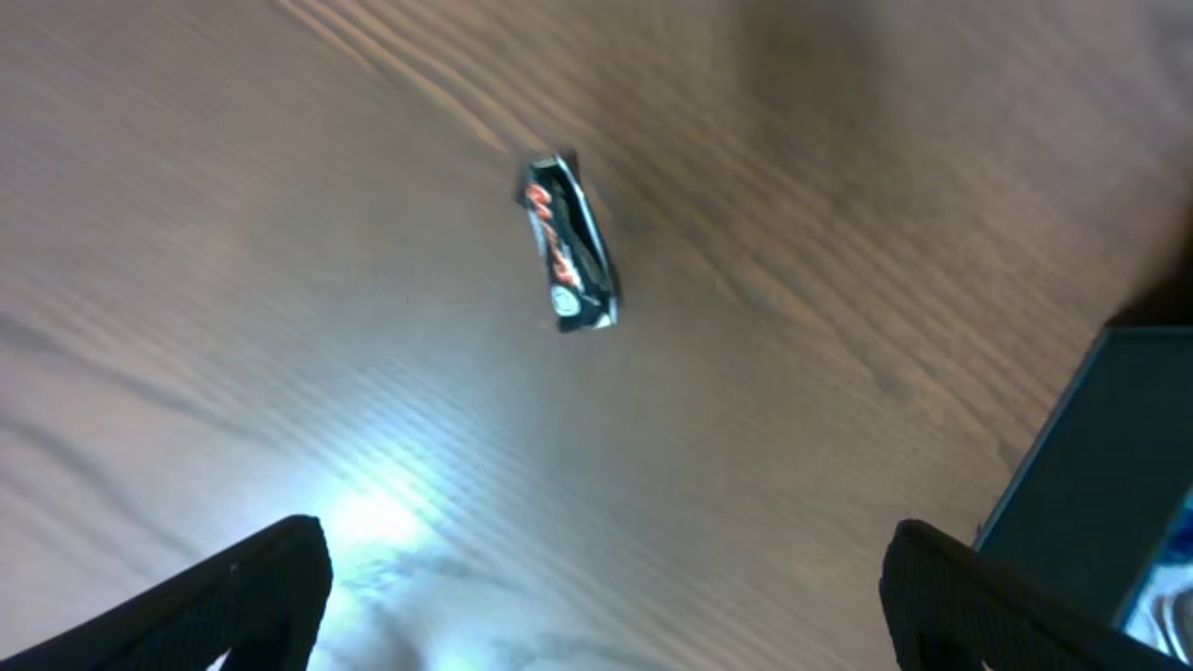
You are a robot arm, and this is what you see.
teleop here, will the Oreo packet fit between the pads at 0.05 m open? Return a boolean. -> true
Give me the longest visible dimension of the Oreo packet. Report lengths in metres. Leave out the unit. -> 0.081
